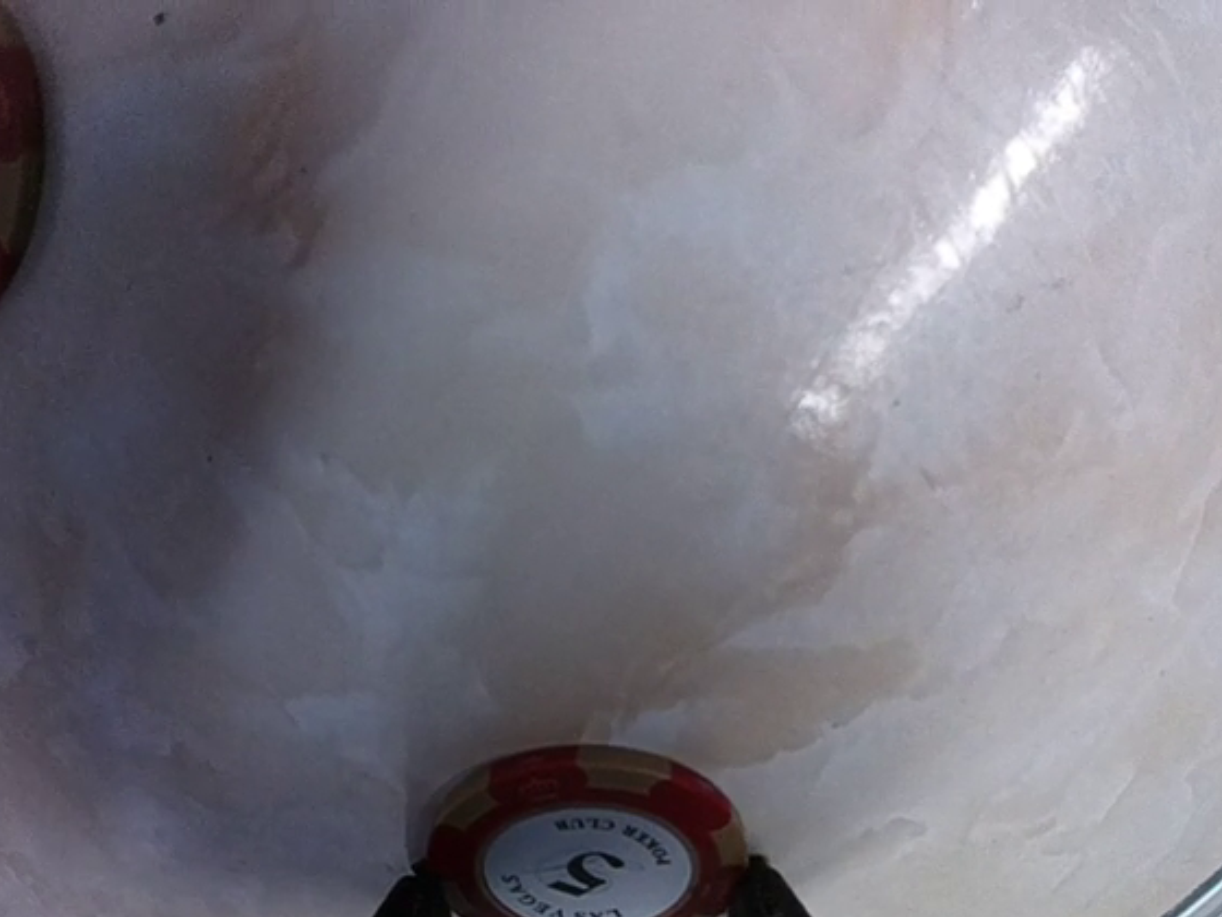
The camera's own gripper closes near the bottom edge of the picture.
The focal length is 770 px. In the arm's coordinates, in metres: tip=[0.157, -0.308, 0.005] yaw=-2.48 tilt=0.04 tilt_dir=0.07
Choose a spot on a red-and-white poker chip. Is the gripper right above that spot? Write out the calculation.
Red-and-white poker chip: at (566, 850)
Spot straight below the gripper: (585, 907)
Gap right in the picture ≈ -0.002 m
Gap up in the picture ≈ 0.013 m
Picture right, in the arm's axes = (cos(yaw), sin(yaw)) = (cos(-2.48), sin(-2.48)) = (-0.789, -0.614)
Picture up, in the arm's axes = (-sin(yaw), cos(yaw)) = (0.614, -0.789)
Move = gap right × picture right + gap up × picture up = -0.002 × (-0.789, -0.614) + 0.013 × (0.614, -0.789) = (0.010, -0.009) m
Target = tip + move = (0.157, -0.308) + (0.010, -0.009) = (0.167, -0.317) m
Distance to move = √(0.010² + (-0.009)²) = 0.013 m
Lined up (within 0.02 m)? 0.013 < 0.02, so yes
